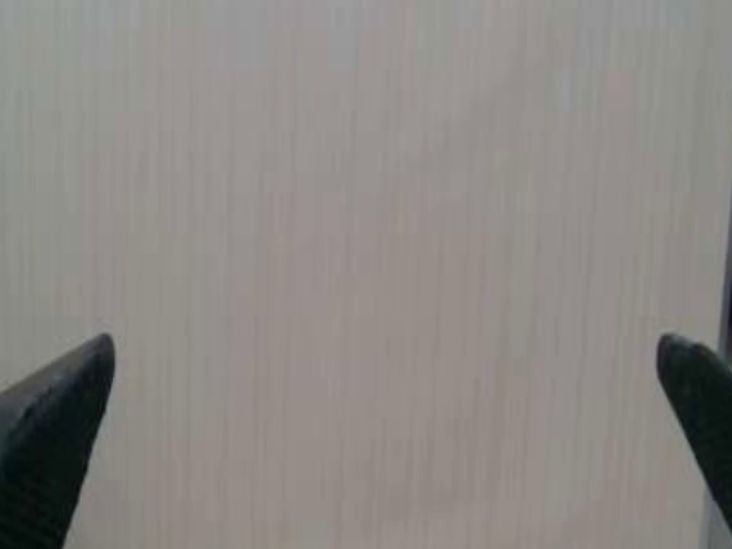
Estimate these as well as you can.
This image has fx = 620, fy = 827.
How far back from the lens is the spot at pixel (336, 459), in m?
0.96 meters
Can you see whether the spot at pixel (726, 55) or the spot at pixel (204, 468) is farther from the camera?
The spot at pixel (204, 468)
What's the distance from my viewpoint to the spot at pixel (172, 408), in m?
0.98 meters
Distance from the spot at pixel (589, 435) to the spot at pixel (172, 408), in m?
0.63 meters
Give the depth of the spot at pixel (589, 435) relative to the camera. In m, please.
0.91 meters
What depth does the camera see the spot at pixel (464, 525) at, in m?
0.94 meters
